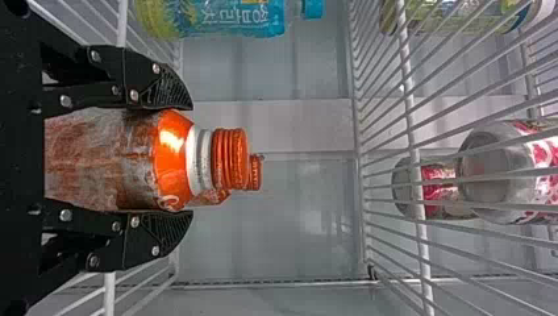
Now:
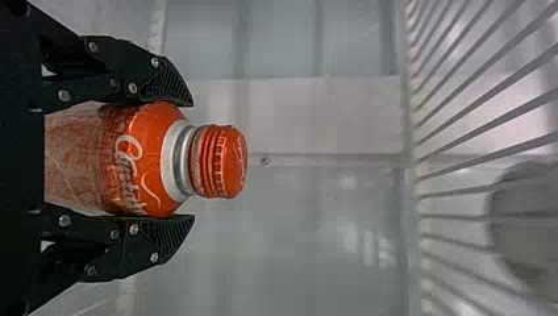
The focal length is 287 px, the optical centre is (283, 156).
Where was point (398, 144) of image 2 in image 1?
[350, 144]
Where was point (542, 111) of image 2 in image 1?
[435, 123]
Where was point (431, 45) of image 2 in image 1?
[369, 78]
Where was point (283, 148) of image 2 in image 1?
[274, 149]
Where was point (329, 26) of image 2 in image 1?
[302, 62]
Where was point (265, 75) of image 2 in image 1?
[258, 97]
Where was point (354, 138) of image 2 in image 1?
[321, 141]
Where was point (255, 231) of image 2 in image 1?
[258, 206]
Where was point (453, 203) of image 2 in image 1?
[384, 181]
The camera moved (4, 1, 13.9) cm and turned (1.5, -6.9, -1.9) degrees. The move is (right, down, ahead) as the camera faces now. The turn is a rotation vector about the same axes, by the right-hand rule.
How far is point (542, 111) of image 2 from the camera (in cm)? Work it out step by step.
In image 1: (435, 123)
Lens distortion: small
Corrected for the turn = (435, 123) rotated by (-1.5, 6.9, 1.9) degrees = (483, 134)
Shift in x = 483 - 542 = -59 px
Pixels from centre = 483 - 283 = 200 px
Depth = (focal length × move right - pixels from centre × move ahead) / shift = (287 × 4 - 200 × 13.9) / (-59) = (1148 - 2780) / (-59) = -1632 / (-59) = 27.7 cm
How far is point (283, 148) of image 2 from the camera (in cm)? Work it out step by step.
In image 1: (274, 149)
Lens distortion: small
Corrected for the turn = (274, 149) rotated by (-1.5, 6.9, 1.9) degrees = (309, 157)
Shift in x = 309 - 283 = 26 px
Pixels from centre = 309 - 283 = 26 px
Depth = (focal length × move right - pixels from centre × move ahead) / shift = (287 × 4 - 26 × 13.9) / 26 = (1148 - 361.4) / 26 = 786.6 / 26 = 30.3 cm
